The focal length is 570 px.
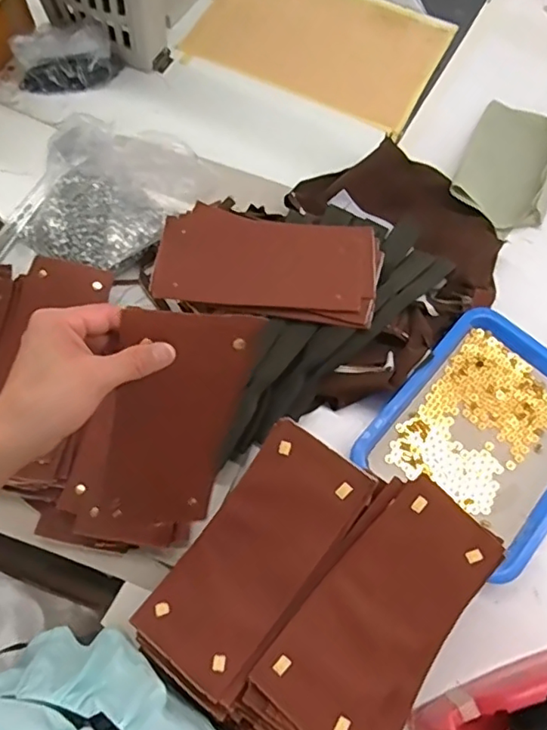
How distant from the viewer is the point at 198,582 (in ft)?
1.84

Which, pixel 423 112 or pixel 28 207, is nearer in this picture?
pixel 28 207

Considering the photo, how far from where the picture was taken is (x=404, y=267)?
29.20 inches

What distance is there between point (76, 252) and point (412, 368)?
448mm

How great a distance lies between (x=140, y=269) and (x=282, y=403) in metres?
0.27

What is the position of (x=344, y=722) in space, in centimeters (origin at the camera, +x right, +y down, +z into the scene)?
(6.3, 31.9, 51.1)

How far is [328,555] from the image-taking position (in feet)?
1.84

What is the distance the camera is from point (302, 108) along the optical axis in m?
0.86

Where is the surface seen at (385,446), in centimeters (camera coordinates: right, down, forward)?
(13.3, 9.7, 68.0)

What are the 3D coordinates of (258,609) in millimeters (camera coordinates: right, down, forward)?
(-15, 233, 546)

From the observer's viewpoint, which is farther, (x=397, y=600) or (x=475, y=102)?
(x=475, y=102)

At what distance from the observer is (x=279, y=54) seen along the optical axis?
0.97m

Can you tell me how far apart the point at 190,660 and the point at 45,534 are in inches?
9.45

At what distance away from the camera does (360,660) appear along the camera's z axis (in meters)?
0.53

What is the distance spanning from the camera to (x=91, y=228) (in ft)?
2.44

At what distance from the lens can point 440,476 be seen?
0.68 m

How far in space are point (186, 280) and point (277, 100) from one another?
349 millimetres

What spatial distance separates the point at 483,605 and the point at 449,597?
119 mm

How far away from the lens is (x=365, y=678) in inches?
20.78

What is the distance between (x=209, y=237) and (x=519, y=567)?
521mm

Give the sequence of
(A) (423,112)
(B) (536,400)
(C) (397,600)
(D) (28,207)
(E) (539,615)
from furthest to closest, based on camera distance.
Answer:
(A) (423,112)
(D) (28,207)
(B) (536,400)
(E) (539,615)
(C) (397,600)

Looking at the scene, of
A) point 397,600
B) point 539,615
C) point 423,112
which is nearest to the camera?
point 397,600

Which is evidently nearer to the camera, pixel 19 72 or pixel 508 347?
pixel 508 347
